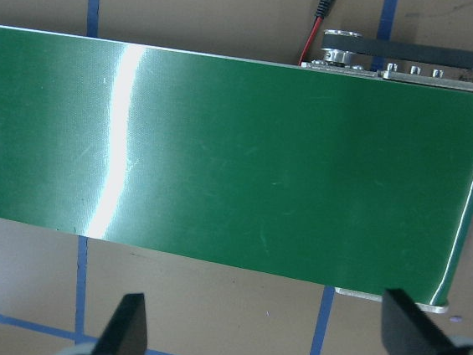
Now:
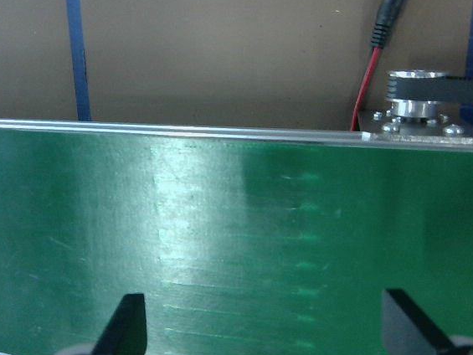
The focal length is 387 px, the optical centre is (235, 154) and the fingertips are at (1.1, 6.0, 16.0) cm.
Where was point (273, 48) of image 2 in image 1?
[247, 9]
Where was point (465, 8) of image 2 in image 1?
out of view
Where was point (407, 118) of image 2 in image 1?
[333, 63]
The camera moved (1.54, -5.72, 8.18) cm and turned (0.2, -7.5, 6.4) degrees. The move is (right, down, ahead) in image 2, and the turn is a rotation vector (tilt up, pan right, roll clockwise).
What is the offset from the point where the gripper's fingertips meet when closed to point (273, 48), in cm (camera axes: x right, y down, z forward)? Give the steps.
In image 1: (247, 9)
Lens distortion: small
With the camera's turn undone = (247, 9) rotated by (-0.2, 7.5, -6.4) degrees = (282, 6)
Shift in y = 6 - 48 = -42 px
Pixels from centre = 6 - 154 = -148 px
Depth = (focal length × move down - pixels from centre × move ahead) / shift = (387 × (-5.72) - (-148) × 8.18) / (-42) = (-2213.64 - (-1210.64)) / (-42) = -1003 / (-42) = 23.9 cm
Right of the camera = (x - centre x) × depth / focal length = (273 - 235) × 23.9 / 387 = 2.3 cm
Down from the camera = (y - centre y) × depth / focal length = (48 - 154) × 23.9 / 387 = -6.5 cm
Offset = (right, down, depth) - fingertips = (2.3, -6.5, 23.9) - (1.1, 6.0, 16.0) = (1.2, -12.5, 7.9) cm
Between the fingers? no
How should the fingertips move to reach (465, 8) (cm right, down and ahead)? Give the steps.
In image 1: out of view, so can't triangulate
Depth by eye ≈ 20.2 cm
Right of the camera = (x - centre x) × depth / focal length = (465 - 235) × 20.2 / 387 = 12.0 cm
Down from the camera = (y - centre y) × depth / focal length = (8 - 154) × 20.2 / 387 = -7.6 cm
Offset = (right, down, depth) - fingertips = (12.0, -7.6, 20.2) - (1.1, 6.0, 16.0) = (10.9, -13.6, 4.2) cm
Between the fingers? no
